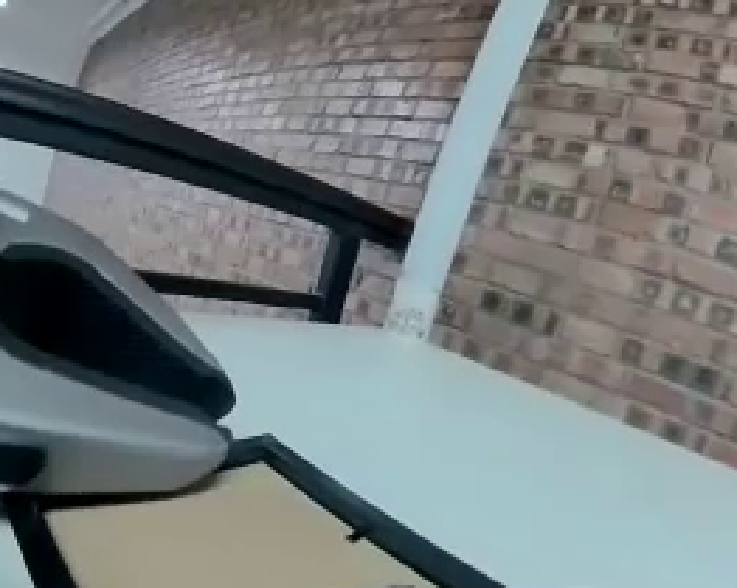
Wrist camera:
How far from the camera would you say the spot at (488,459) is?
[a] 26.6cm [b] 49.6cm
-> a
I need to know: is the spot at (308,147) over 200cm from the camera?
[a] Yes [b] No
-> b
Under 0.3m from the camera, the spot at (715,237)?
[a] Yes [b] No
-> b
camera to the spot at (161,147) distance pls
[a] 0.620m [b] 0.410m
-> a
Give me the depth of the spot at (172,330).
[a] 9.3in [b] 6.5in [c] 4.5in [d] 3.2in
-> b
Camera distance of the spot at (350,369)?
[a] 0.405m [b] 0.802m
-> a
